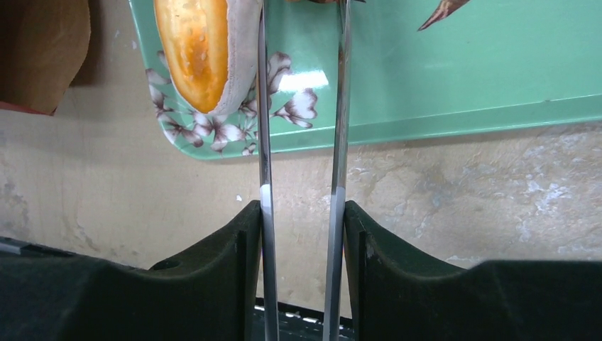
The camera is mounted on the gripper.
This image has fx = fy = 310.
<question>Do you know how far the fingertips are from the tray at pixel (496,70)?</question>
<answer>5.4 in</answer>
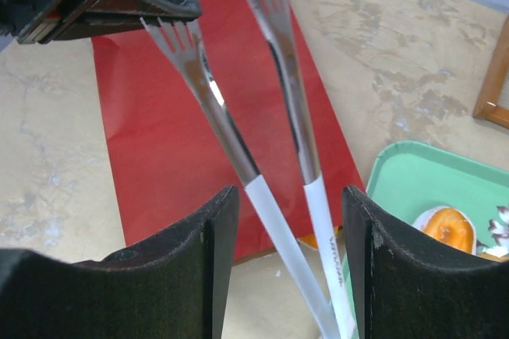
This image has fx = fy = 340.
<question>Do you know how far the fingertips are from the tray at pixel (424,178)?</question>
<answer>11.5 in</answer>
